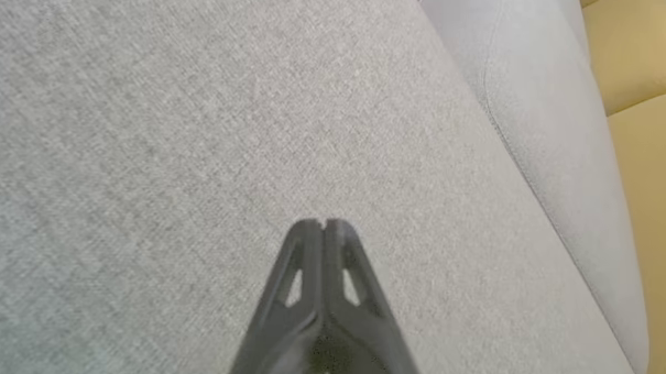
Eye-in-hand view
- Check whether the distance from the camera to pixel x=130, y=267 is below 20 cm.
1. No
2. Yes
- 2. Yes
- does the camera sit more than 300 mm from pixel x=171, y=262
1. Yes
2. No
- 2. No
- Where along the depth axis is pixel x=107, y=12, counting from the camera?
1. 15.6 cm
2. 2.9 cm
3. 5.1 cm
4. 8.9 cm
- 1. 15.6 cm
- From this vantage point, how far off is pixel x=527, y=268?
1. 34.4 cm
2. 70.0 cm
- 1. 34.4 cm
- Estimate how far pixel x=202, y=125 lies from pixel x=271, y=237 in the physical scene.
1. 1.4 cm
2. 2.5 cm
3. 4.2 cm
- 3. 4.2 cm
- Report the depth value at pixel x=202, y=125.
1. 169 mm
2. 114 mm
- 1. 169 mm
